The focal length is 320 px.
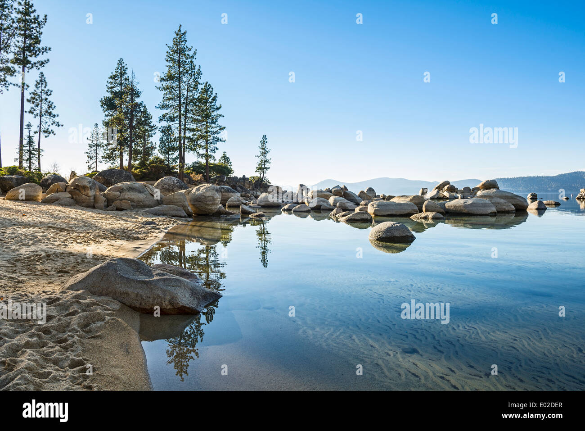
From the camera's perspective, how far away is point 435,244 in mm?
10625

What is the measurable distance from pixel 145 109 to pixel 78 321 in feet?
140

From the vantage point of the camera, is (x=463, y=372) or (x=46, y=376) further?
(x=463, y=372)

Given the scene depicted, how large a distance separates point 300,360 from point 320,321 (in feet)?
3.66

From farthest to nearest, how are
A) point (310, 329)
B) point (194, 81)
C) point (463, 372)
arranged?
point (194, 81)
point (310, 329)
point (463, 372)

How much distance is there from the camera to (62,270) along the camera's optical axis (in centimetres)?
584

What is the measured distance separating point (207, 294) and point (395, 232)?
25.1ft

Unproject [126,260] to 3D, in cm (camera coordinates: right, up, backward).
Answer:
(-272, -73, -526)

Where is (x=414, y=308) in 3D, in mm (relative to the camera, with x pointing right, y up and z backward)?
(1899, -1448, -4984)

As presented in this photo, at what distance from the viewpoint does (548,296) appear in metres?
5.61

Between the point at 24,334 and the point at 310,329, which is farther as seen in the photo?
the point at 310,329

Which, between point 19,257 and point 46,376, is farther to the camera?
point 19,257

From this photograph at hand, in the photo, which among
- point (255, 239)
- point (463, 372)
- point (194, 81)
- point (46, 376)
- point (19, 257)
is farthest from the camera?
point (194, 81)

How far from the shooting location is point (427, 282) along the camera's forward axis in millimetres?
6340

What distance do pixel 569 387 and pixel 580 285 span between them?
4.36 metres

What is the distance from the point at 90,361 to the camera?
10.1 feet

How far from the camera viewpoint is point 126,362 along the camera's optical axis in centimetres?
324

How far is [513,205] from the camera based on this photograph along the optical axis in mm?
24953

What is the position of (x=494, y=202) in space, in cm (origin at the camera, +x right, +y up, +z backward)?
(1468, 95, -2331)

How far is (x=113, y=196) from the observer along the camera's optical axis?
17.4 metres

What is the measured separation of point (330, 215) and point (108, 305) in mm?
19544

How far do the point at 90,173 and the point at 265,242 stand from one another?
3283 centimetres

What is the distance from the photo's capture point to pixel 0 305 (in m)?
3.88
